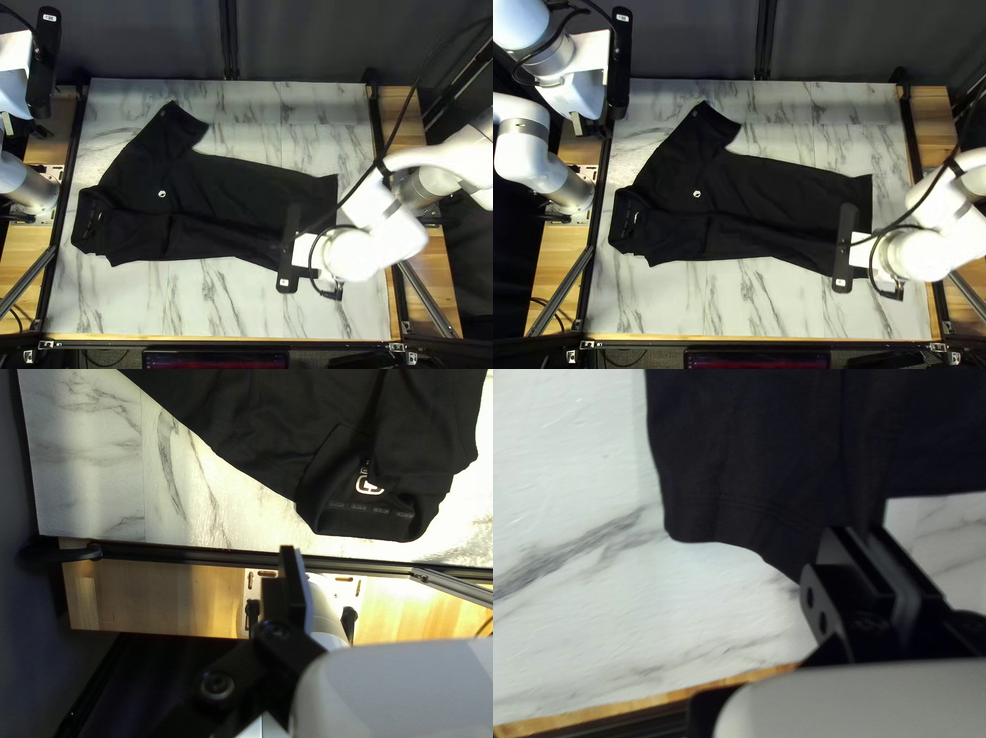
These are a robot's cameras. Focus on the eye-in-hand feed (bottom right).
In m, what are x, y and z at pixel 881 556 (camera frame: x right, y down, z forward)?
(0.038, 0.001, 0.147)

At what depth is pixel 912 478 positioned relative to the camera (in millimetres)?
314

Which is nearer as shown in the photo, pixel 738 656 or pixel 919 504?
pixel 919 504

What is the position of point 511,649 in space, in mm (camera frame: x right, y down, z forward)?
(-144, 62, 299)

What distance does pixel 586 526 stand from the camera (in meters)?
0.270

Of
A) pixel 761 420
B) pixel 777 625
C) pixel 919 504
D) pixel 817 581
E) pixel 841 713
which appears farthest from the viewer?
pixel 777 625

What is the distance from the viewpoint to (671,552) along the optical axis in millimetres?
296

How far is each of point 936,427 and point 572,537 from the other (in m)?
0.210

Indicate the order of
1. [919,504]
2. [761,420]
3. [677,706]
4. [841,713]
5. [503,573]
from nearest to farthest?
[841,713], [761,420], [503,573], [919,504], [677,706]

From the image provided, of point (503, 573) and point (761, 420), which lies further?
point (503, 573)

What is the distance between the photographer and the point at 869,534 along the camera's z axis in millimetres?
158

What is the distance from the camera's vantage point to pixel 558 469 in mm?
248

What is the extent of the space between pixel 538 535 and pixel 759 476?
0.123 metres

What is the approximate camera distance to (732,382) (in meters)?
0.238

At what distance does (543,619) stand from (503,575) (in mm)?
41

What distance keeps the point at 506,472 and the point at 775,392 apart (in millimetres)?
138

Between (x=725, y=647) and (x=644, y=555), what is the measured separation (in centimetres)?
10.0

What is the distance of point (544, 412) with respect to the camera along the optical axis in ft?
0.757

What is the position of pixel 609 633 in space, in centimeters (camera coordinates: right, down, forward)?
(-8.4, 5.2, 31.5)

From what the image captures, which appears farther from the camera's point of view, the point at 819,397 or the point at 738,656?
the point at 738,656

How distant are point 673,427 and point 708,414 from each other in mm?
18

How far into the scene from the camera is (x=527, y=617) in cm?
29.0

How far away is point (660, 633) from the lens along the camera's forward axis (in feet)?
1.076
